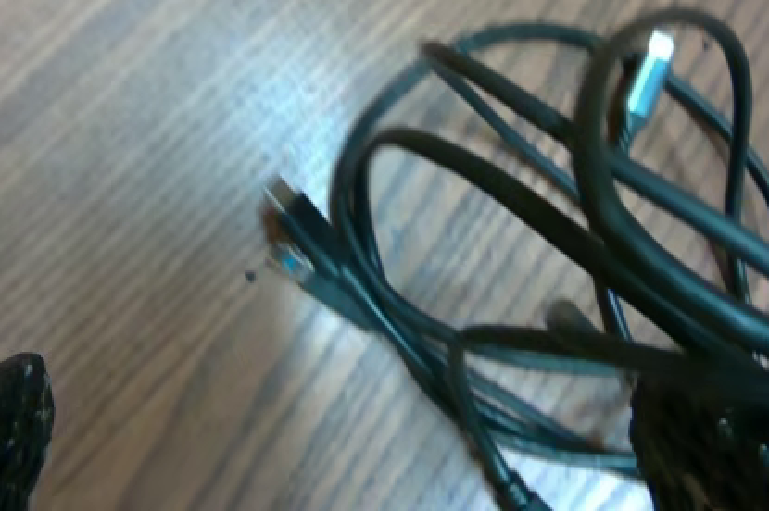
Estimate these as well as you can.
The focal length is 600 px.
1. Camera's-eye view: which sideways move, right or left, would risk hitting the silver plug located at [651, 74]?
right
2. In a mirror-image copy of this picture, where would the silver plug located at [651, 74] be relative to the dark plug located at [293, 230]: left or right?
left
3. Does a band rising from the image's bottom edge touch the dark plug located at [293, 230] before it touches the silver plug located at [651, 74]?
yes
